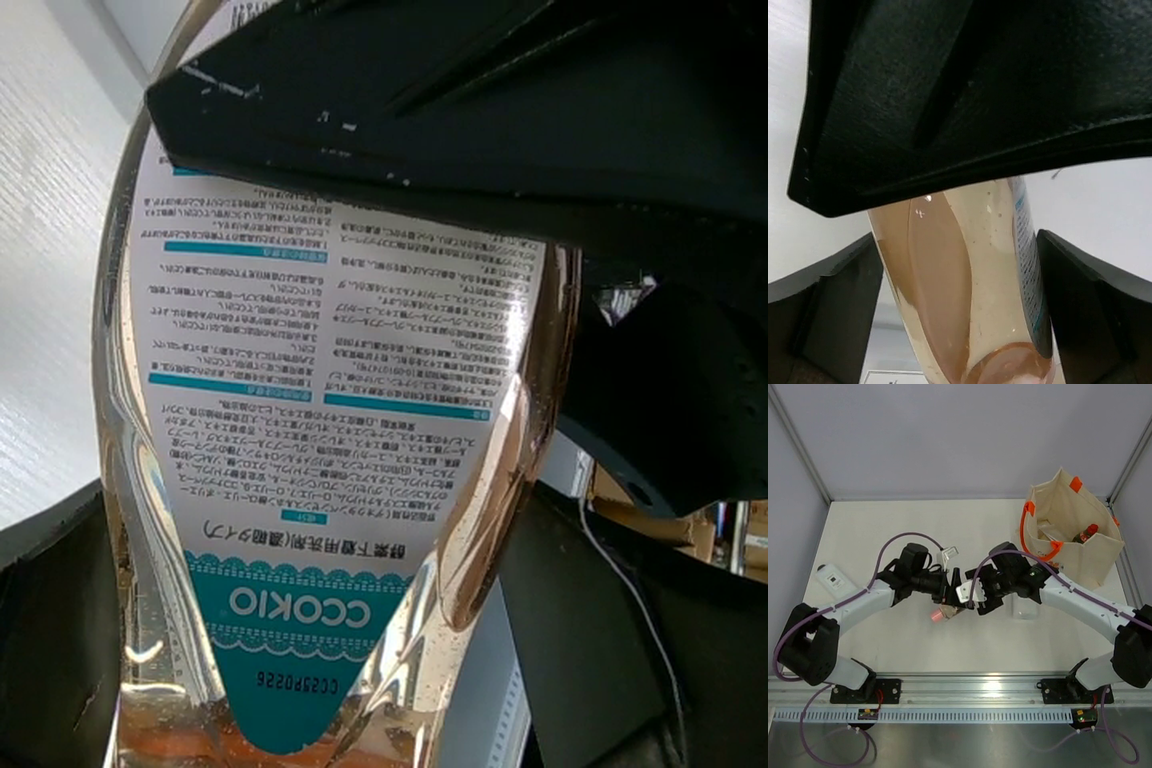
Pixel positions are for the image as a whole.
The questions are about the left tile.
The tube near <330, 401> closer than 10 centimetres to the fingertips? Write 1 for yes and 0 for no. 1
